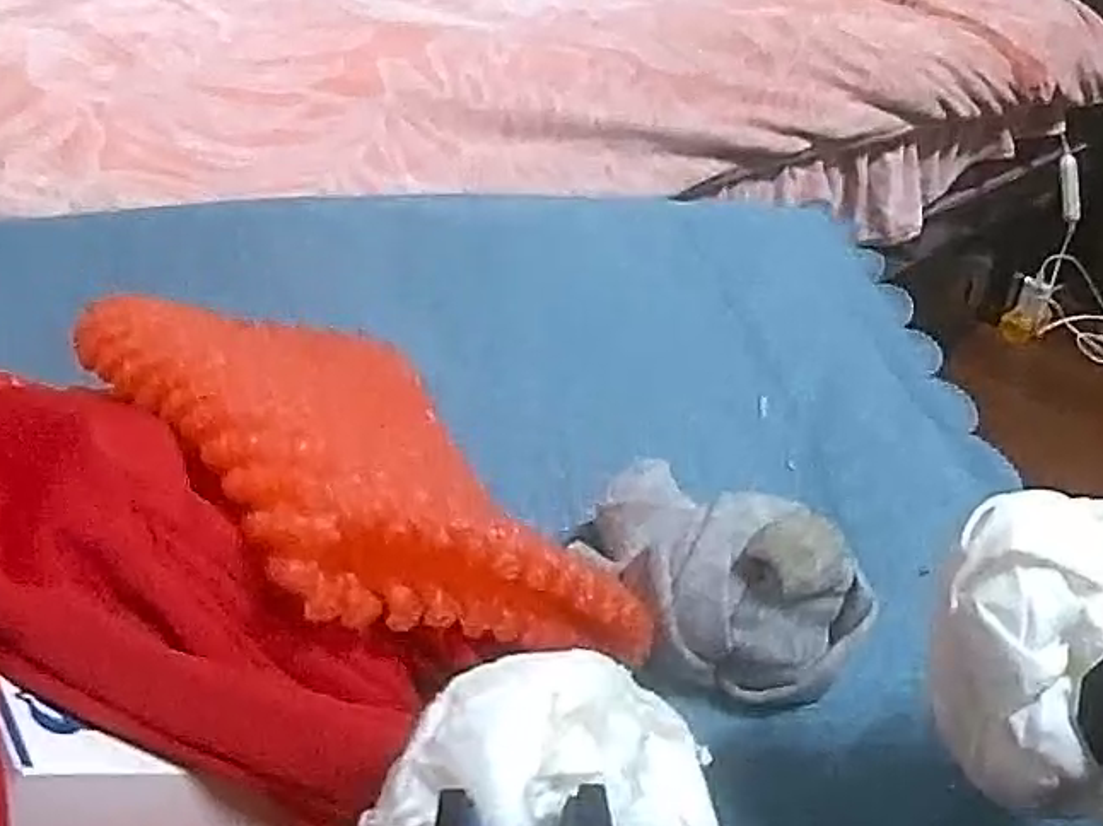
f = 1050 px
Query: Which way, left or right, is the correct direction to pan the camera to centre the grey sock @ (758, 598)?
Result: right
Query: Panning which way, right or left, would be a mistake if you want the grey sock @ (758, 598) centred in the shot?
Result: left
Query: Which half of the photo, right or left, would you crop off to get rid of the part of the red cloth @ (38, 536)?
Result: left
